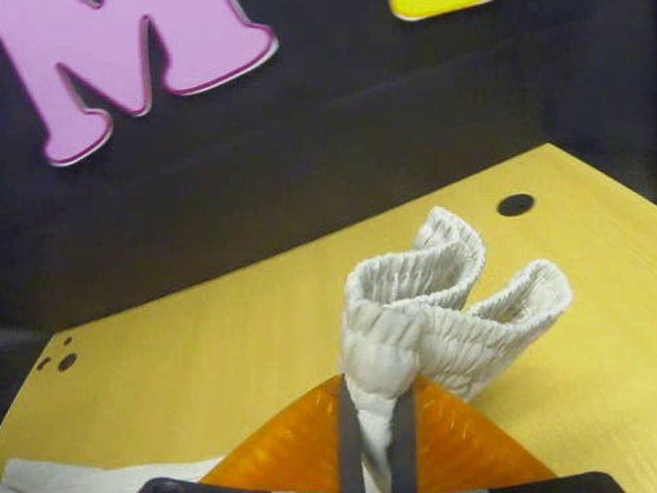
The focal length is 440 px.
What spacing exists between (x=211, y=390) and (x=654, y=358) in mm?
476

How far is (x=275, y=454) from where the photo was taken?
3.75 inches

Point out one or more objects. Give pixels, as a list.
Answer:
- ribbed elastic waistband (450, 291)

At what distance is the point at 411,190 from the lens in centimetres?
66.4

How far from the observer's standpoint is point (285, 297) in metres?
0.600

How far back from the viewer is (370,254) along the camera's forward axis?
60.1cm

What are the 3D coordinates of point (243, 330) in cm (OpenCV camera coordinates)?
(-11.7, 13.3, 57.5)

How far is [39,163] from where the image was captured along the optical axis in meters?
0.541

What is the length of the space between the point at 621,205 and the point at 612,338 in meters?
0.227

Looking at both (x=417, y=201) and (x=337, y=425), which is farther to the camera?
(x=417, y=201)

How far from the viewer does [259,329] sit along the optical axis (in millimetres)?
564

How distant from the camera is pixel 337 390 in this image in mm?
133

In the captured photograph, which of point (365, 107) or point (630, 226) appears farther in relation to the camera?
point (365, 107)

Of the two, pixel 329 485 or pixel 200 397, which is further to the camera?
pixel 200 397

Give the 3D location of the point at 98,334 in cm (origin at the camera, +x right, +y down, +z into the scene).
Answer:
(-45.7, 21.0, 75.0)

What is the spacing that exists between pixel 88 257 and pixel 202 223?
0.771ft

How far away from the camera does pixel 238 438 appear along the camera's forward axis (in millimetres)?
412

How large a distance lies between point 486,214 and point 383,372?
1.590 feet
